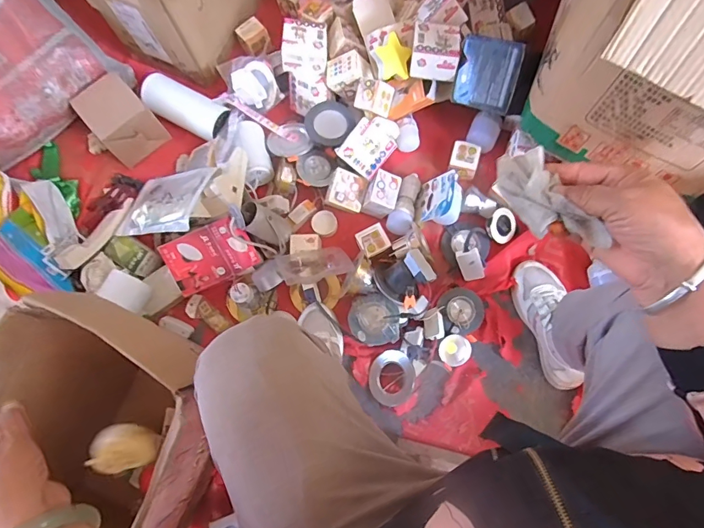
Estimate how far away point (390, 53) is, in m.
0.789
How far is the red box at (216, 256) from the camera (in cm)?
80.5
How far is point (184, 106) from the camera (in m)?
0.851
